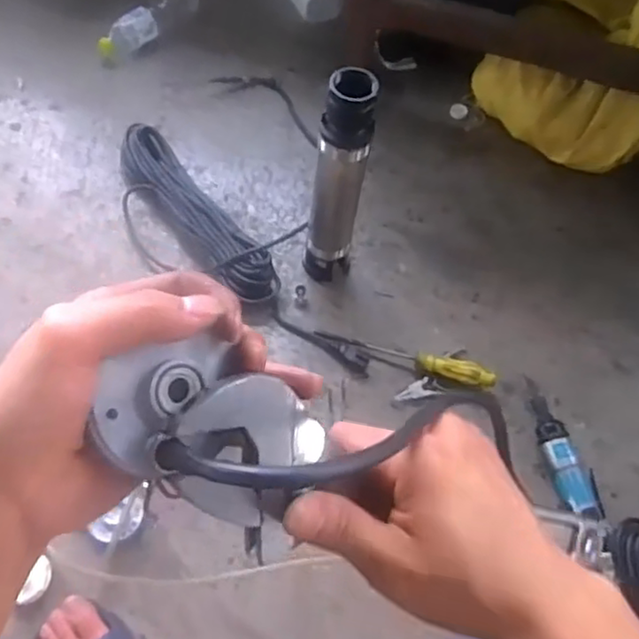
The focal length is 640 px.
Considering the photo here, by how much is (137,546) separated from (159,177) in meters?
0.577

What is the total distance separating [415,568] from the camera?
0.282 m

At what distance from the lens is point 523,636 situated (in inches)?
11.17

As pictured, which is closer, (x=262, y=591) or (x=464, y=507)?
(x=464, y=507)

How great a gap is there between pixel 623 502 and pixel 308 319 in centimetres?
49.6

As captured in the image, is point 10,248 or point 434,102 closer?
point 10,248

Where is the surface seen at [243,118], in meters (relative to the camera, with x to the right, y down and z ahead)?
(-0.145, -0.388, 1.197)

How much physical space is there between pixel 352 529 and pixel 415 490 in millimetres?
32

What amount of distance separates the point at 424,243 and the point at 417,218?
0.176ft

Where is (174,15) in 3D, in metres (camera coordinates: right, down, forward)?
(-0.314, -0.661, 1.323)

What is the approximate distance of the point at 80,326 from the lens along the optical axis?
240 millimetres

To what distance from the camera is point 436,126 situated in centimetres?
124.5

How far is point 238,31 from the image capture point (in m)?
1.324

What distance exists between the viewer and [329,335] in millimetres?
968

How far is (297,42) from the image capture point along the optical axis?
1.322 meters

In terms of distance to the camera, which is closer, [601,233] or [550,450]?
[550,450]

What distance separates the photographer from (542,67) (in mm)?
1130

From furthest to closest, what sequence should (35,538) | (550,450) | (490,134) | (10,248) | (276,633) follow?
1. (490,134)
2. (10,248)
3. (550,450)
4. (276,633)
5. (35,538)

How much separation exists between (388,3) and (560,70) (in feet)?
1.079

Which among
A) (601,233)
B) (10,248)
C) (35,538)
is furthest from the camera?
(601,233)

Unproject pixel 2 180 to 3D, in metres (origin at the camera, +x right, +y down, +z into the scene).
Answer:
(-0.563, -0.248, 1.099)

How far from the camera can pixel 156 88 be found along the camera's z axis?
123.1 centimetres

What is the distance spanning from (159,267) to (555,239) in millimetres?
675
